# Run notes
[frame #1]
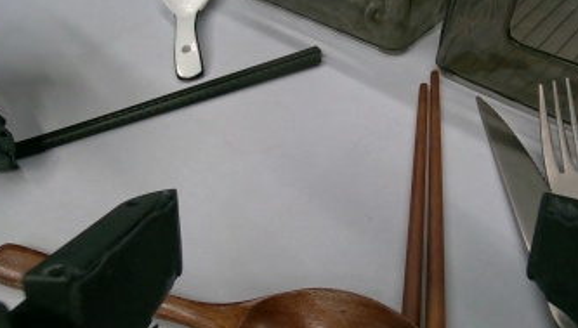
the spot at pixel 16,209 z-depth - 19.3 centimetres
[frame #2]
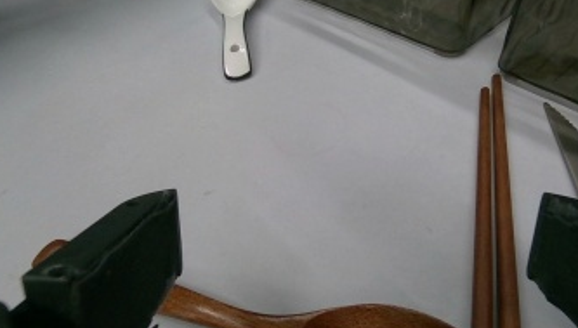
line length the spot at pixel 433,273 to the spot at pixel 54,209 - 17.7 centimetres
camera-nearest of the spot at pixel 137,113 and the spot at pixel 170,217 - The spot at pixel 170,217
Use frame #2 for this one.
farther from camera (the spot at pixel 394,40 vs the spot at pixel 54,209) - The spot at pixel 394,40
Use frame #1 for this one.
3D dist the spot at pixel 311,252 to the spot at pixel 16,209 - 14.9 centimetres
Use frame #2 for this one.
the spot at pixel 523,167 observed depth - 15.6 centimetres
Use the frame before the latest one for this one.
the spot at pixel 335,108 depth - 20.5 centimetres
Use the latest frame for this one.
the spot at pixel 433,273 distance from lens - 13.3 centimetres
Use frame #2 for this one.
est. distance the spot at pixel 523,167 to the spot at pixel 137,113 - 20.7 centimetres
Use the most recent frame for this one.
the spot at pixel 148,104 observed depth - 23.6 centimetres
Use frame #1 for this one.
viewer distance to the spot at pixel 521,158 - 16.3 centimetres
